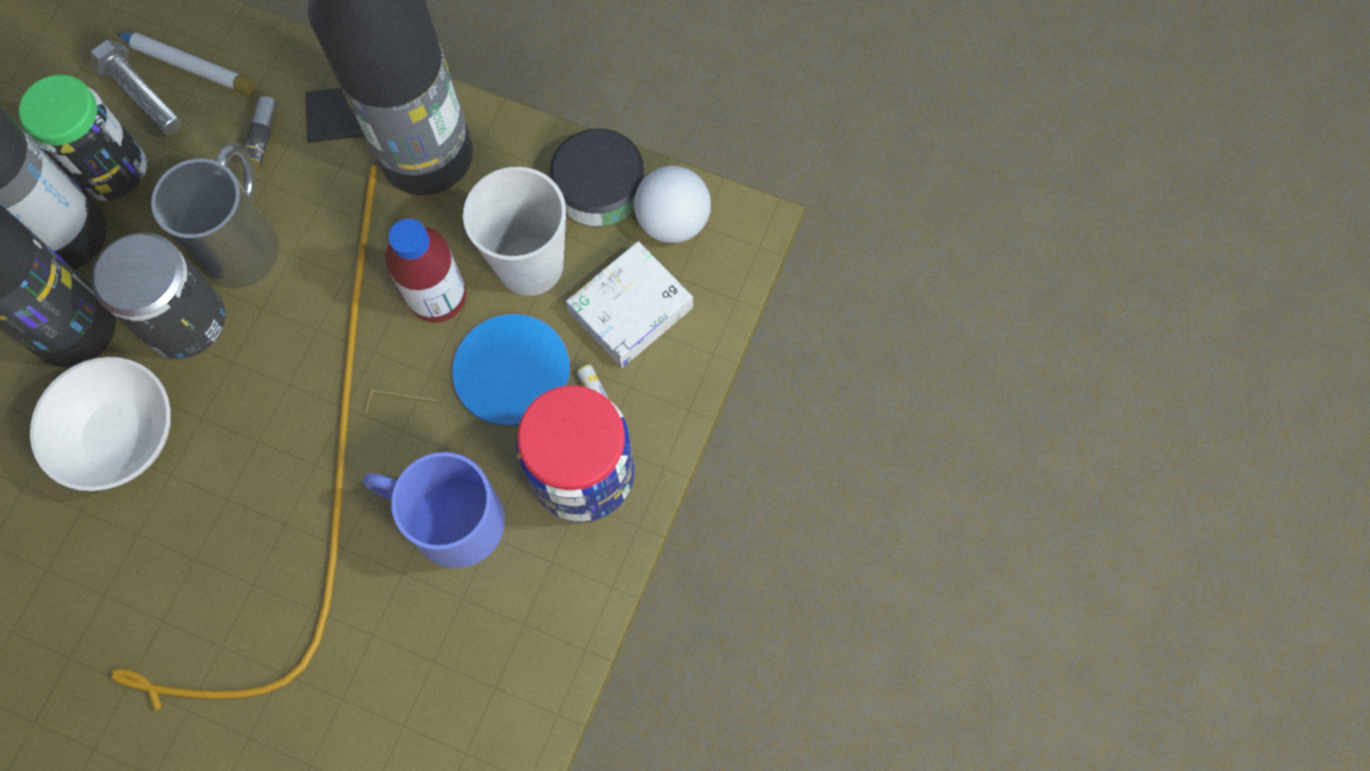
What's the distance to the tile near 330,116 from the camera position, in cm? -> 123.7
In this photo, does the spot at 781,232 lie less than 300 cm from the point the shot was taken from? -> yes
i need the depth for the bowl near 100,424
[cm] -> 114.2
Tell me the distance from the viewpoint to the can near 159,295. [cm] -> 106.4
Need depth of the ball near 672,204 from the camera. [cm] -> 113.6
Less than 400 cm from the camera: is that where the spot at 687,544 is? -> yes
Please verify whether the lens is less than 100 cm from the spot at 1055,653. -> no
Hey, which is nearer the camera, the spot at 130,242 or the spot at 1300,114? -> spot at 130,242
